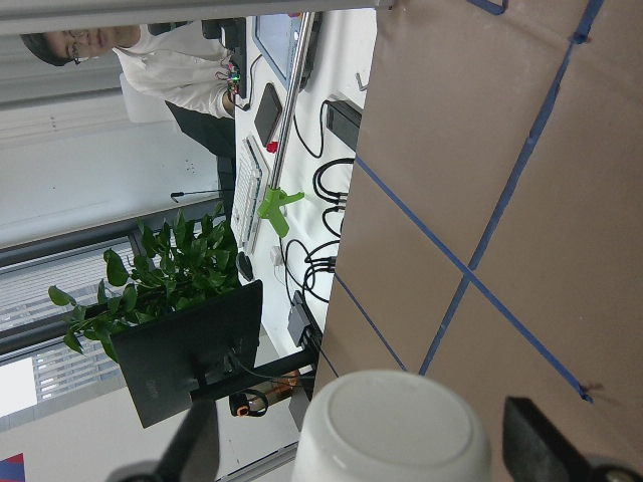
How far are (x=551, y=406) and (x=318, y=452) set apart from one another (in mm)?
420

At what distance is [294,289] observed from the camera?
4.032 feet

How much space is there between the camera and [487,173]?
447mm

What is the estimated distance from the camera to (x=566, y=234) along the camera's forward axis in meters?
0.389

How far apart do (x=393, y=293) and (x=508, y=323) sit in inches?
8.06

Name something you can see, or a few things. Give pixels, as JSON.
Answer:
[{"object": "potted plant", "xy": [150, 290]}]

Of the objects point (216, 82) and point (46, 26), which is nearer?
point (46, 26)

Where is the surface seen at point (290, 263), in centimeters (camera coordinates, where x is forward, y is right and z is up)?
(120.5, -8.4, -5.8)

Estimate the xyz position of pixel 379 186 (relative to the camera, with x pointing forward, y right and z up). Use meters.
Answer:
(0.617, 0.073, 0.072)

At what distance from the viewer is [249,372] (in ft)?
3.616

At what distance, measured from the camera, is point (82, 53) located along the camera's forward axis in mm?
1207

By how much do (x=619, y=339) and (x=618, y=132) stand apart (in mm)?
164

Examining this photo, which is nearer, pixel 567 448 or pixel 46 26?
pixel 567 448

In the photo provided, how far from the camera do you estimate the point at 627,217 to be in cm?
34.1

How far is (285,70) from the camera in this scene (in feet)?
2.872

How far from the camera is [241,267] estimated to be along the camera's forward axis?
1568mm

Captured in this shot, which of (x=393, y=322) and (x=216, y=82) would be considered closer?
(x=393, y=322)

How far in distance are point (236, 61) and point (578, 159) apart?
92.9 centimetres
